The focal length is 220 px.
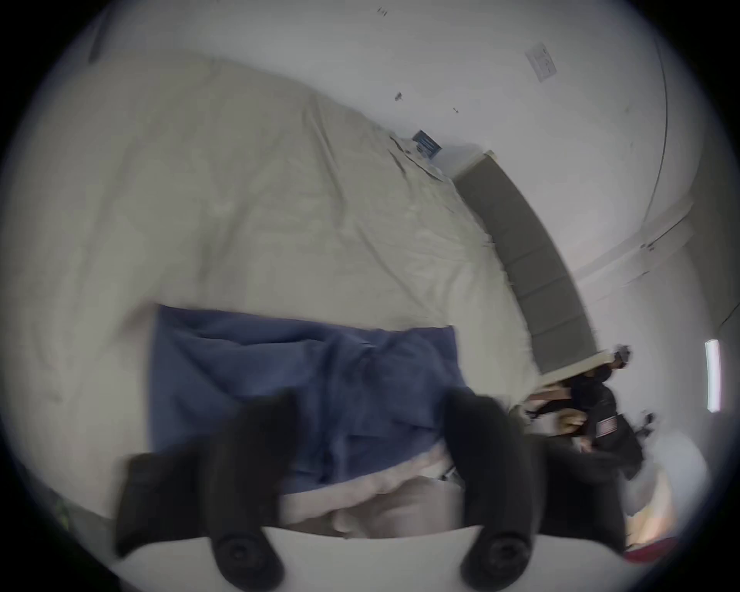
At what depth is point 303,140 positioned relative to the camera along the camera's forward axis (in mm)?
373

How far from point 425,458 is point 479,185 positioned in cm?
122.8

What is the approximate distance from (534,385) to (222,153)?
3.586 feet

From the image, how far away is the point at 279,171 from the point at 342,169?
0.164 meters

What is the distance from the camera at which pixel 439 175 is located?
945 mm

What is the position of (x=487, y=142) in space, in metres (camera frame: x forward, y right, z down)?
(0.966, 0.697, -0.919)

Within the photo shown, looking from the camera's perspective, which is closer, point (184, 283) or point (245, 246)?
point (184, 283)

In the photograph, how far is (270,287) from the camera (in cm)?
22.5

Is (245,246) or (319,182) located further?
(319,182)

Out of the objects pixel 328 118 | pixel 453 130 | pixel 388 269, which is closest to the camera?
pixel 388 269

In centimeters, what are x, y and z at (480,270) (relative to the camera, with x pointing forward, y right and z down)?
(68.8, 37.5, -8.9)

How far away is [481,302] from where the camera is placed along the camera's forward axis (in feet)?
1.950

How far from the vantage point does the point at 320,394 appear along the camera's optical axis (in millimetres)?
207

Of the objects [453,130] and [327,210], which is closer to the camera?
[327,210]

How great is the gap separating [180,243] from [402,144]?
0.968 m

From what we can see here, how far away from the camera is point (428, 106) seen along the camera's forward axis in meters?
0.783

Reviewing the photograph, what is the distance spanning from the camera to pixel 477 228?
2.863 ft

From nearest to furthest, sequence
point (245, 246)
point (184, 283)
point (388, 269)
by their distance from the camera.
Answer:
point (184, 283)
point (245, 246)
point (388, 269)

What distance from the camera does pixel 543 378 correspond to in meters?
0.641

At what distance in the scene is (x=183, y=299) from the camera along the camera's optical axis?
0.517ft

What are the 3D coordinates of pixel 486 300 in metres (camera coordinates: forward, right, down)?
(0.624, 0.361, 0.011)

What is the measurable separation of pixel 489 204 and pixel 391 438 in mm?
1117
